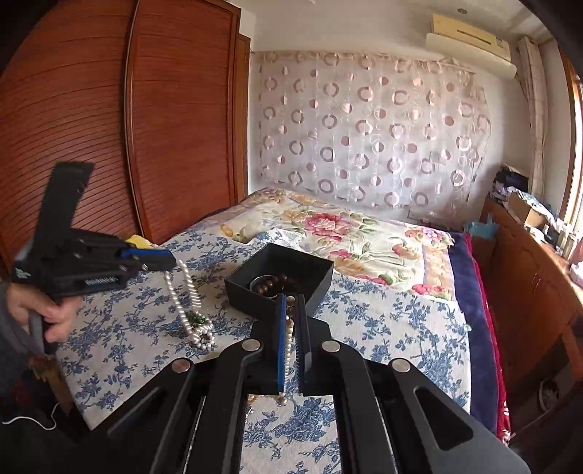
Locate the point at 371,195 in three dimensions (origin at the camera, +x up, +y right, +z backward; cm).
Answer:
(48.7, 77.7, -201.7)

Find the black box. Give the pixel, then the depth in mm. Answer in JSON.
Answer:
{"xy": [281, 282], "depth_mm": 383}

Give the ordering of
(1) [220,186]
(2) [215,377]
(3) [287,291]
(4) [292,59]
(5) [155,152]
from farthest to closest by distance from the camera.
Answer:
(4) [292,59] → (1) [220,186] → (5) [155,152] → (3) [287,291] → (2) [215,377]

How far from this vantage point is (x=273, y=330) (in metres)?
0.090

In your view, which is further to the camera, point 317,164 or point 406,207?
point 317,164

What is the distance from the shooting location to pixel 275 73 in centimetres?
177.8

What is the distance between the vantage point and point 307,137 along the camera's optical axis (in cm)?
200.9

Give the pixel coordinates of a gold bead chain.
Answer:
[289, 329]

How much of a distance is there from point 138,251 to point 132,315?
7.86 inches

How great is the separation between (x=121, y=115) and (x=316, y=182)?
1850mm

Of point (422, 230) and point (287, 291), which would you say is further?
point (422, 230)

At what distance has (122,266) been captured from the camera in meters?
0.154

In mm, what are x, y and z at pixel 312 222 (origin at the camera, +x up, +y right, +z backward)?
(135, 129, -1285)

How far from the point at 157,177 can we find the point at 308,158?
1.555m

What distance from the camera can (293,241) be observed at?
1071 millimetres

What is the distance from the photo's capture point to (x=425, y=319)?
1.052ft

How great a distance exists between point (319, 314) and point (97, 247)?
32.0 centimetres

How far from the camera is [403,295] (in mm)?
370

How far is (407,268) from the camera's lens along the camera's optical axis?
0.916 meters
